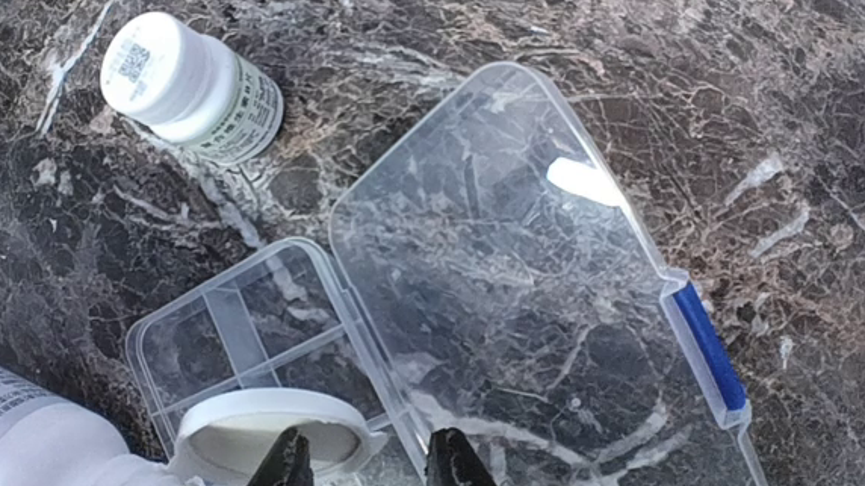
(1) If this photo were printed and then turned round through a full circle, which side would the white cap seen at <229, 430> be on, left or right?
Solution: Left.
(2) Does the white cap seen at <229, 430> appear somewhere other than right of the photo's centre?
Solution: Yes.
